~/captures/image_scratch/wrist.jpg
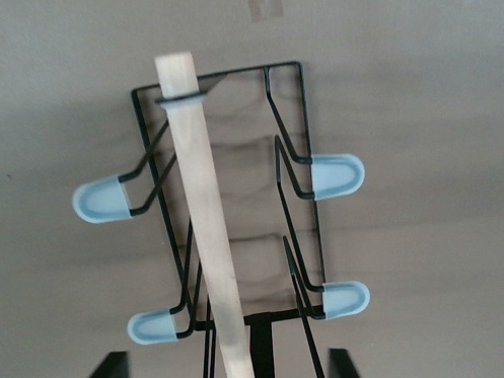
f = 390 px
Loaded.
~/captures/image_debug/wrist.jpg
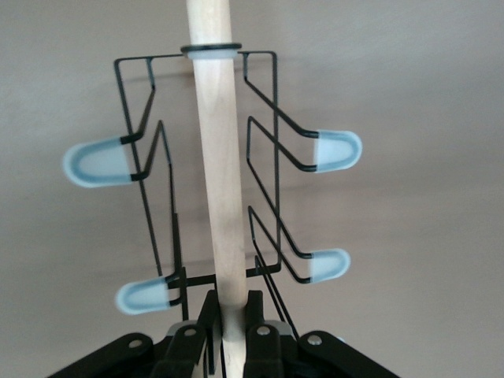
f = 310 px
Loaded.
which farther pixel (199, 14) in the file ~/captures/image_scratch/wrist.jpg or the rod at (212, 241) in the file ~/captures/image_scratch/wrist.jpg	pixel (199, 14) in the file ~/captures/image_scratch/wrist.jpg
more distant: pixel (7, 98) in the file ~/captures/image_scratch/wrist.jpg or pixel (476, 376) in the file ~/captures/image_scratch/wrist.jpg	pixel (476, 376) in the file ~/captures/image_scratch/wrist.jpg
